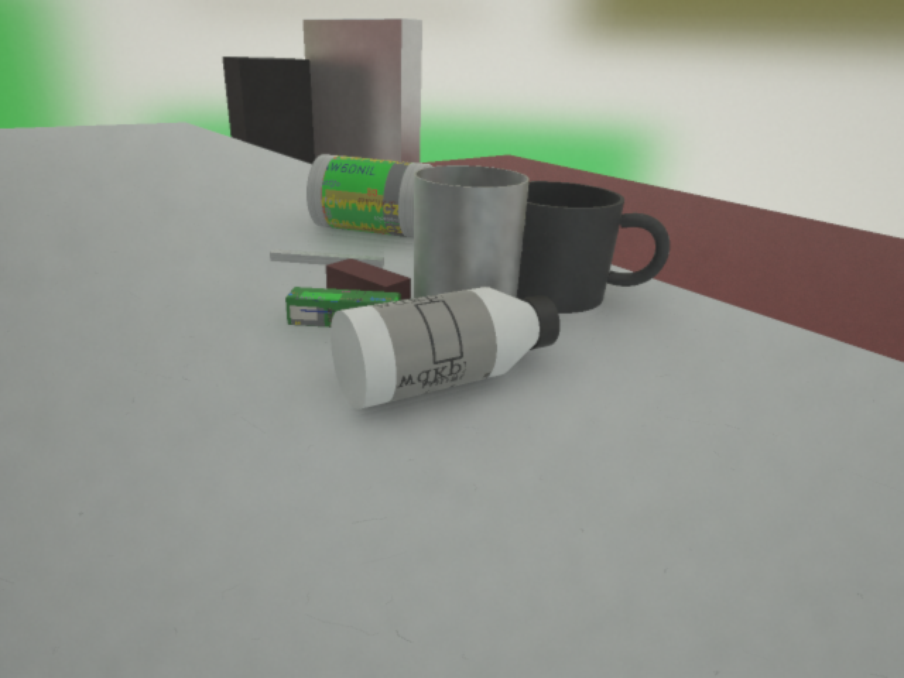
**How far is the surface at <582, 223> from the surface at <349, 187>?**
24.3 centimetres

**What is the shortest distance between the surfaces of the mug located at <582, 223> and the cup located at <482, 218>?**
1.4 centimetres

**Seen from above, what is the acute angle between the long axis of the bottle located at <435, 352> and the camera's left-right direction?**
29°

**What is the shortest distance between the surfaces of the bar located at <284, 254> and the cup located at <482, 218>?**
9.0 centimetres

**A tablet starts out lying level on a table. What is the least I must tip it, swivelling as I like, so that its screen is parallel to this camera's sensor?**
65°

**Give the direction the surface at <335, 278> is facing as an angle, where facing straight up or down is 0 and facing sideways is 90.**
90°

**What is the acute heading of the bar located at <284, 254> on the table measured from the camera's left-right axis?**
6°

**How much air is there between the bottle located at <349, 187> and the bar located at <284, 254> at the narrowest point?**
6.2 centimetres

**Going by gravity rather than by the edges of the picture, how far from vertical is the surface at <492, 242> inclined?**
1°

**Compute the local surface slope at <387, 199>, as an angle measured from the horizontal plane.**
80°

